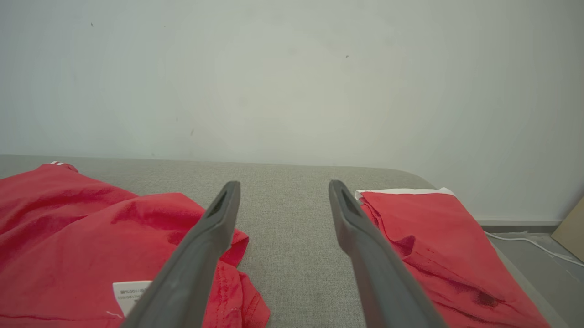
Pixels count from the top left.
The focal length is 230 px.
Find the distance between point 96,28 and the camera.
46.0 cm
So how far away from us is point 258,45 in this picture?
48.2 cm
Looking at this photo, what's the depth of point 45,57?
48.2 cm
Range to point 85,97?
52.6 cm
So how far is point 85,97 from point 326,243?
65.4 cm
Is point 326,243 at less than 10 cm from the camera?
no
